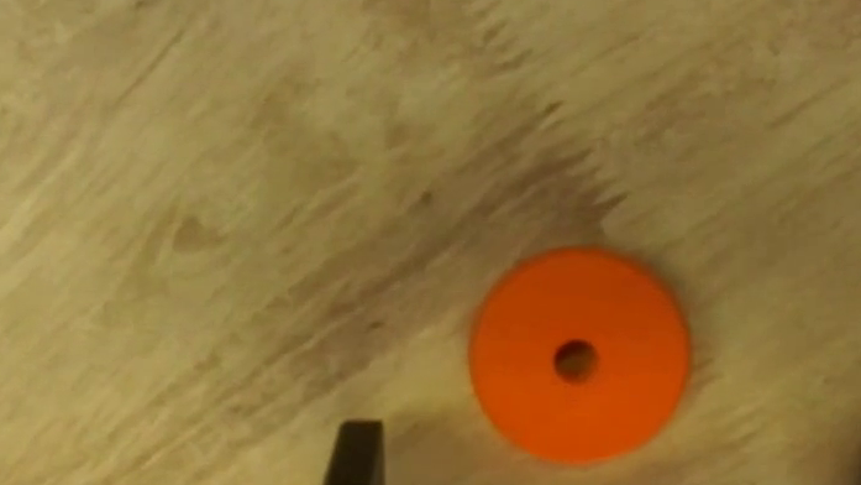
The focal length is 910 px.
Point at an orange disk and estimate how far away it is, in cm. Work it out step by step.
Location: (579, 353)
Opposite edges: (470, 355), (689, 355)
Span in the image = 689 - 470 = 219 px
Real span ≈ 3.7 cm
Depth = focal length * real span / span in the image = 910 * 3.7 / 219 = 15.4 cm
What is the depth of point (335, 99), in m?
0.156
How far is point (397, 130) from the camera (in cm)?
15.7
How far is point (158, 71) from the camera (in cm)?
15.7
